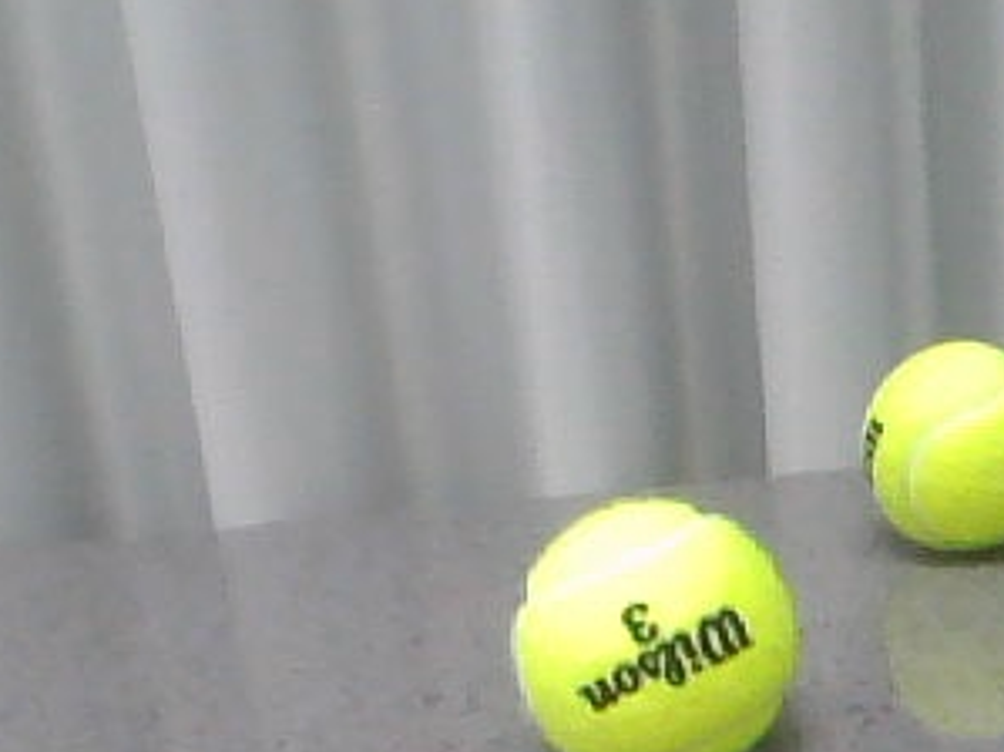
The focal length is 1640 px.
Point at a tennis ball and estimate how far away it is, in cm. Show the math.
Position in the image: (656, 636)
Opposite edges: (515, 641), (797, 641)
Span in the image = 797 − 515 = 282 px
Real span ≈ 6.6 cm
Depth = focal length × real span ÷ span in the image = 1640 × 6.6 ÷ 282 = 38.4 cm
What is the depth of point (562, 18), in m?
0.623
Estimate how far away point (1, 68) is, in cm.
65.1
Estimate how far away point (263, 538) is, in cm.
66.2
